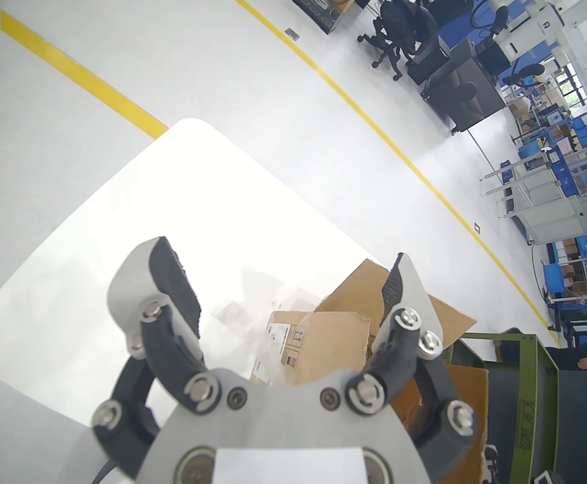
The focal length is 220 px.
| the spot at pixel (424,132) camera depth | 249cm. |
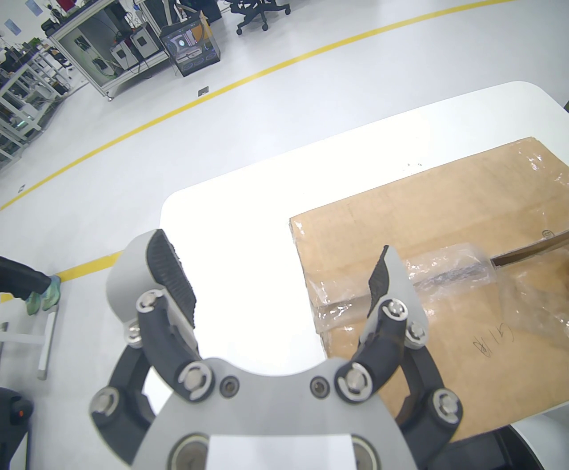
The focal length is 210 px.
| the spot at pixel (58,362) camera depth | 121cm. |
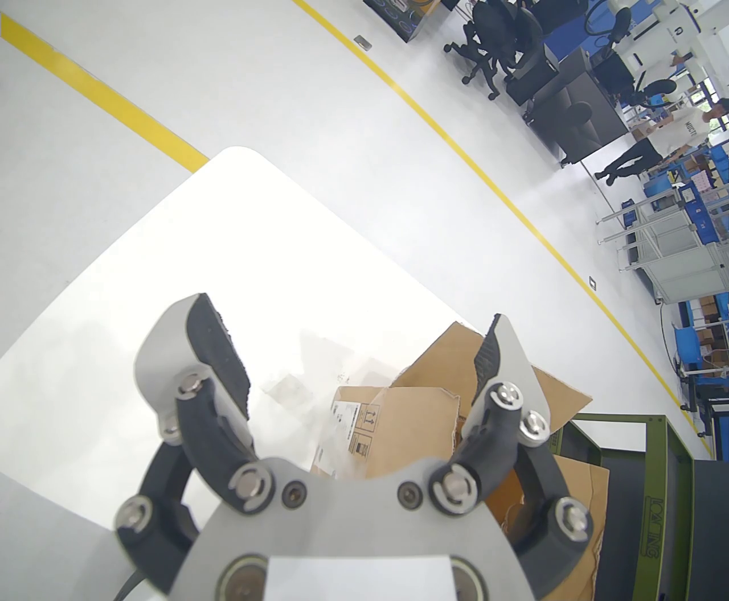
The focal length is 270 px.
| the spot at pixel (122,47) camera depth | 102cm. |
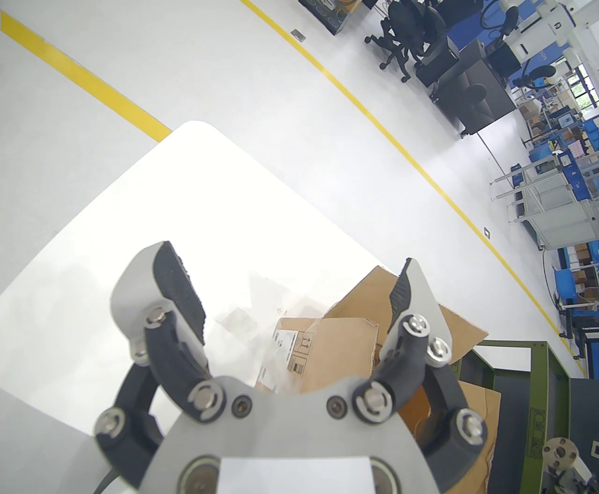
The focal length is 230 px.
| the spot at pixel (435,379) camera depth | 8cm. |
